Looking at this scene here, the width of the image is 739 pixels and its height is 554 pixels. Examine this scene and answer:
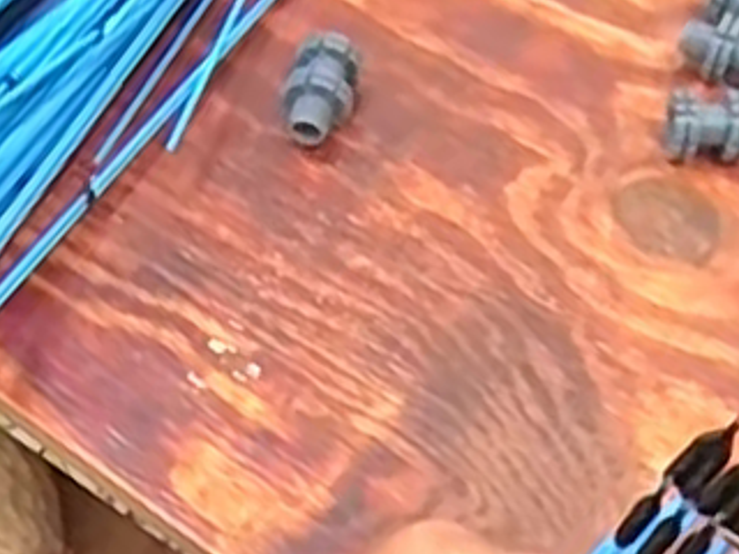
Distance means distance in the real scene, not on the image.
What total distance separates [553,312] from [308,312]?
0.255 ft

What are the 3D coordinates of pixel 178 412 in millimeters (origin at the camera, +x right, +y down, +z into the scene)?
(-58, 41, 418)

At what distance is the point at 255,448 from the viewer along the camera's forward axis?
1.347 ft

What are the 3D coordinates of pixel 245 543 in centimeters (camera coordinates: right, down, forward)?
(-3.5, 7.6, 39.4)

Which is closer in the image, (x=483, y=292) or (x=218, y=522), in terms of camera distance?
(x=218, y=522)

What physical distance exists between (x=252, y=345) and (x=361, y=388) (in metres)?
0.038

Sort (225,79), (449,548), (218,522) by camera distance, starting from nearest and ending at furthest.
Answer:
(449,548) → (218,522) → (225,79)

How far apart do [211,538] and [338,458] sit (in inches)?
1.75

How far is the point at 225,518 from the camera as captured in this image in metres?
0.397

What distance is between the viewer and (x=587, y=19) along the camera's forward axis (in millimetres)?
522

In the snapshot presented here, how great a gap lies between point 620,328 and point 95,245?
0.571 ft

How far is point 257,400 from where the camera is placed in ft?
1.378

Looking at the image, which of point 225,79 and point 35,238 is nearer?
point 35,238

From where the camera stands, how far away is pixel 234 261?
45.3 cm

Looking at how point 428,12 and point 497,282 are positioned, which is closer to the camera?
point 497,282

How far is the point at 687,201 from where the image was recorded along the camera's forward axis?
0.466 metres

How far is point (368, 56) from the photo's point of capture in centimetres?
50.7

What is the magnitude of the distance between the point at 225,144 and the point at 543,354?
0.452ft

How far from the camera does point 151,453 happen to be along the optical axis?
407 mm

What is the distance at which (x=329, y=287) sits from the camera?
44.5cm

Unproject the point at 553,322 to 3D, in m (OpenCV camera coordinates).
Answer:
(0.058, 0.014, 0.436)

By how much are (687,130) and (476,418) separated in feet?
0.428

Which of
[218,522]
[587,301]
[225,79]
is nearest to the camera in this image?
[218,522]
